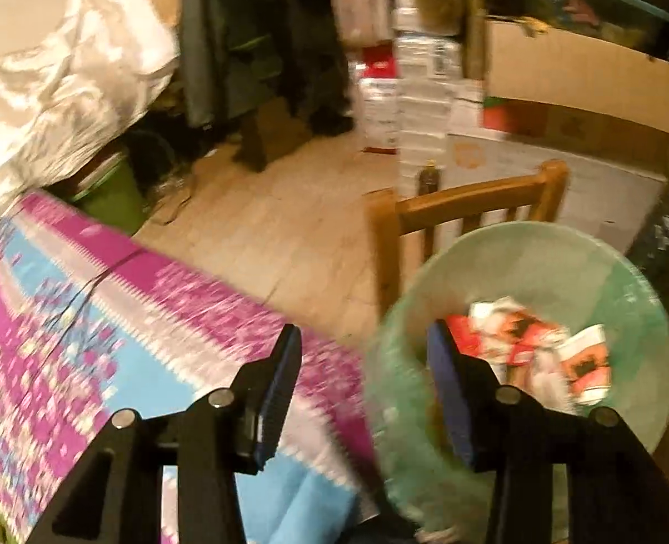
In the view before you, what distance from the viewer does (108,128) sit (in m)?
0.922

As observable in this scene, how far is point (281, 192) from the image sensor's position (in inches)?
48.98

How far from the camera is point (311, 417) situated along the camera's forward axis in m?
0.232

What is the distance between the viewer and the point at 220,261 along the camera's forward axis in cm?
106.6

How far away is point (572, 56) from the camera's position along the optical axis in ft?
1.129

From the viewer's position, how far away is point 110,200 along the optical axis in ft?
3.472

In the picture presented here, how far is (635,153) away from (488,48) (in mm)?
379

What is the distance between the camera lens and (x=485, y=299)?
1.105 ft

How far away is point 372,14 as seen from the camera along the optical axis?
85.7 cm

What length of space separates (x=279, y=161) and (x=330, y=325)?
815 mm

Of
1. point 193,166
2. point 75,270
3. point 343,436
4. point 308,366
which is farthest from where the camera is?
point 193,166

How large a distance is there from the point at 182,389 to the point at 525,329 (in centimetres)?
31.5

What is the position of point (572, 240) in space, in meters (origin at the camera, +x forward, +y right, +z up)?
(0.262, 0.221, 0.026)

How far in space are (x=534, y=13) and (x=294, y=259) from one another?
89.4cm

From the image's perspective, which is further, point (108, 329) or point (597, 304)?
point (108, 329)

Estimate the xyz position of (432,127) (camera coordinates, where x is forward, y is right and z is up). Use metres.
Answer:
(0.869, 0.272, 0.406)

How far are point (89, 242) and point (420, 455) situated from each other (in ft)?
1.593

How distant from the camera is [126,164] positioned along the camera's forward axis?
3.555ft

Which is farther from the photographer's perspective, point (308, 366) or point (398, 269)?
point (398, 269)

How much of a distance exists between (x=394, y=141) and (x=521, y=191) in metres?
0.961

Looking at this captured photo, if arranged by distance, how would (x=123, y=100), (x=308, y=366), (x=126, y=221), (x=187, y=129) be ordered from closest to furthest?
(x=308, y=366), (x=123, y=100), (x=126, y=221), (x=187, y=129)

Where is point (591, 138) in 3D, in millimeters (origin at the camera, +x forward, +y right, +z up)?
(474, 486, 249)

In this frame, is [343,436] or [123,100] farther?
[123,100]
